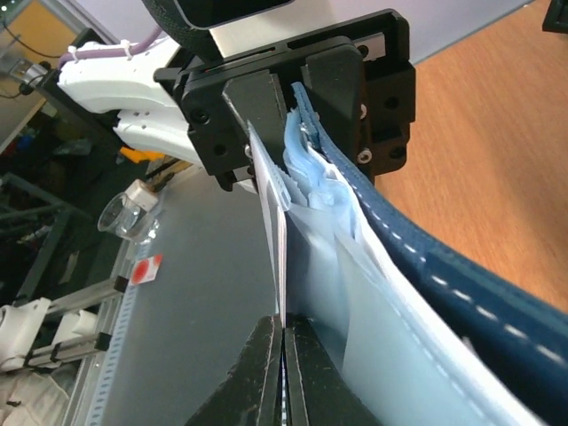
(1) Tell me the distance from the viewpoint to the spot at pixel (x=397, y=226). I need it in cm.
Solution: That's 6.9 cm.
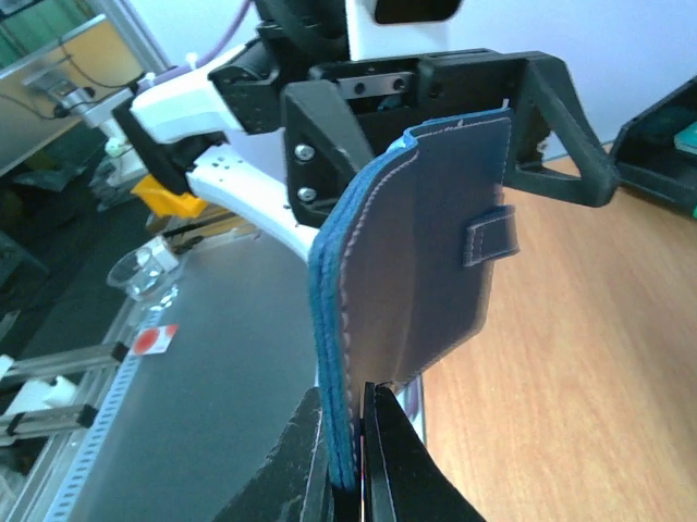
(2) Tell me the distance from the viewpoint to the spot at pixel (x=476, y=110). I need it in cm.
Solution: That's 21.1 cm.
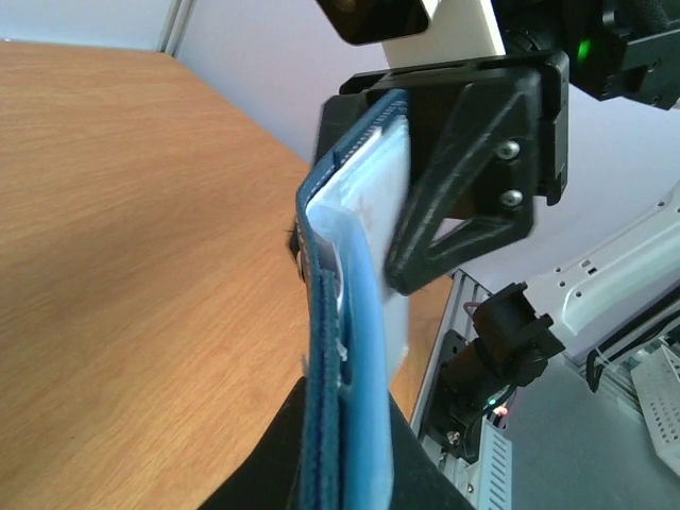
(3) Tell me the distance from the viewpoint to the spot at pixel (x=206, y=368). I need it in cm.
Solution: That's 35.8 cm.
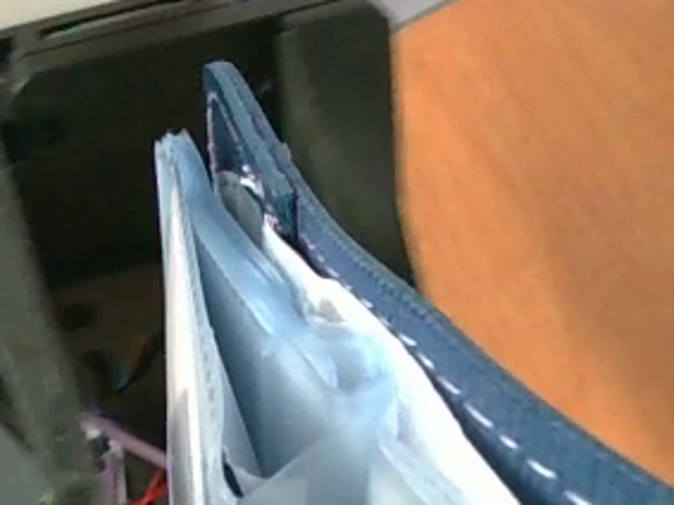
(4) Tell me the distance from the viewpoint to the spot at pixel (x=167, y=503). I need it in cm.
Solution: That's 45.2 cm.
